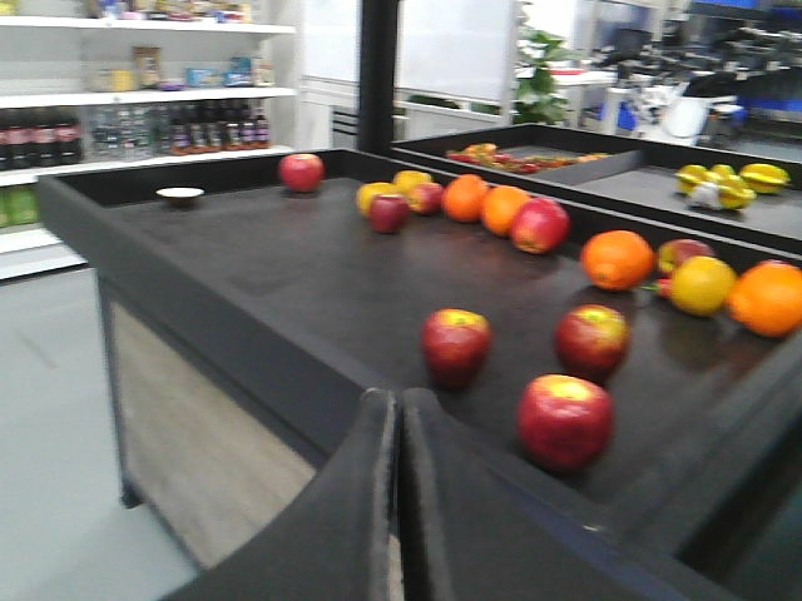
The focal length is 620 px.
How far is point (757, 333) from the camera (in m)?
0.801
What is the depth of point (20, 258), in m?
2.565
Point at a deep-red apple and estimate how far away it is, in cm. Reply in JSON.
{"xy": [564, 410], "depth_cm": 50.4}
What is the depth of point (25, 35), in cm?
265.6
